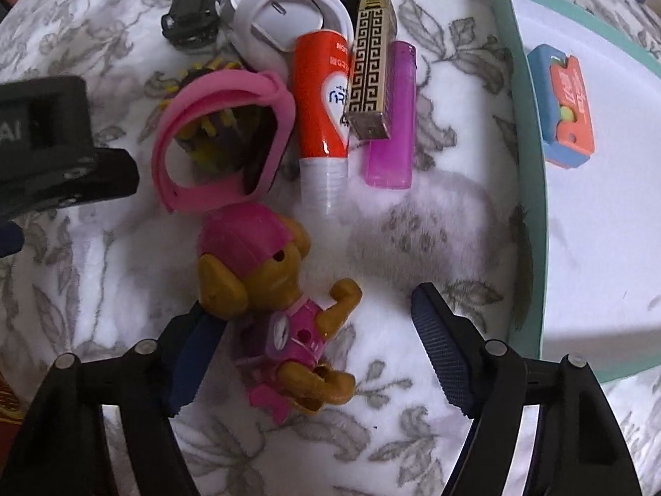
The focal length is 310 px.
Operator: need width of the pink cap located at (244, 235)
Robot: 2.4 centimetres
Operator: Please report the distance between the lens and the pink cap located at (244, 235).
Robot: 9.3 centimetres
